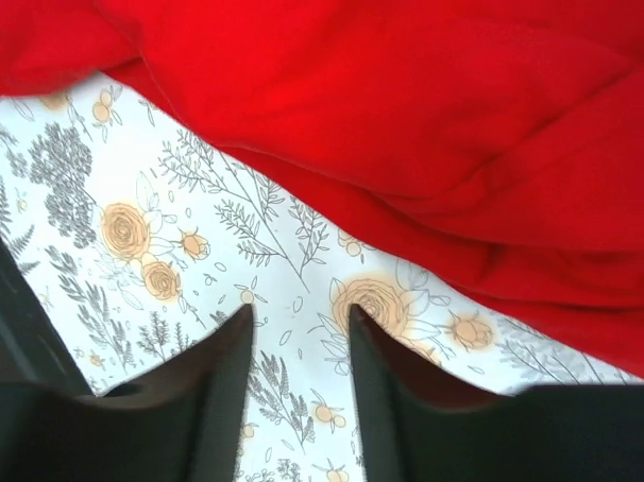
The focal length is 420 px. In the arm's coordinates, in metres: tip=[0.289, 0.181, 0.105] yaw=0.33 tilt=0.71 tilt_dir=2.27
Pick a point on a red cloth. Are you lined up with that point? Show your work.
Red cloth: pixel (465, 133)
Going straight down, the gripper lands at: (352, 259)
Error right in the image ≈ 0.054 m
Error up in the image ≈ 0.064 m
Image right, in the arm's axes = (cos(yaw), sin(yaw)) = (cos(0.33), sin(0.33)) = (0.946, 0.324)
Image up, in the arm's axes = (-sin(yaw), cos(yaw)) = (-0.324, 0.946)
Move = error right × image right + error up × image up = 0.054 × (0.946, 0.324) + 0.064 × (-0.324, 0.946) = (0.030, 0.078) m
Goal = tip + move = (0.289, 0.181) + (0.030, 0.078) = (0.319, 0.259) m
Distance to move = √(0.030² + 0.078²) = 0.084 m
Lined up (within 0.02 m)? 0.084 ≥ 0.02, so no
